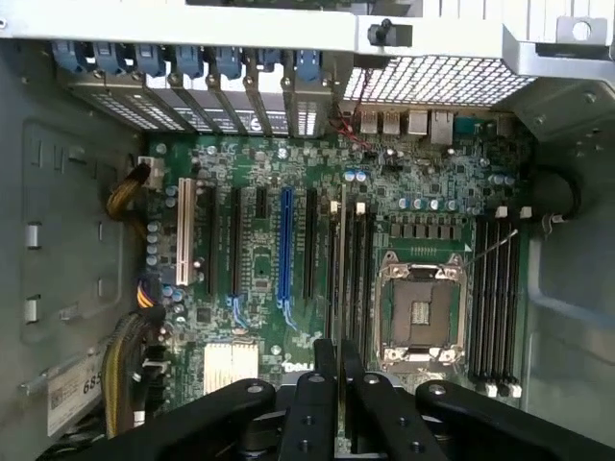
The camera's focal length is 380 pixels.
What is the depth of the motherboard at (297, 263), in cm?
31.7
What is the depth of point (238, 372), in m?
0.313
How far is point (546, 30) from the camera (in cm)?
18.5
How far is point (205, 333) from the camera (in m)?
0.318
